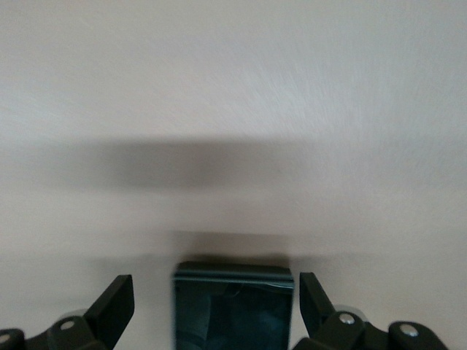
Q: To aim at the phone near (233, 307), must I shift up or down in what my camera sees? Use a full sentence.
A: Judging by the wrist camera, the tool tip reaches alignment with the phone near (233, 307) by moving down.
Q: What's the sideways correction so the jaws line up with the phone near (233, 307)? Measure in centimetres. Use a full sentence.
A: Taken left-right from the claw, the phone near (233, 307) is located 1.0 cm to the right.
